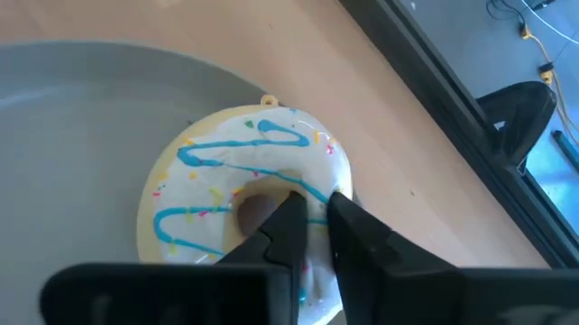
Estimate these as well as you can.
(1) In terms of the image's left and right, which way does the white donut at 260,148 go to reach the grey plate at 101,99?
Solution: Left.
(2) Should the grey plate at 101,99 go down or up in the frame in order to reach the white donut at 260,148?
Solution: Down.
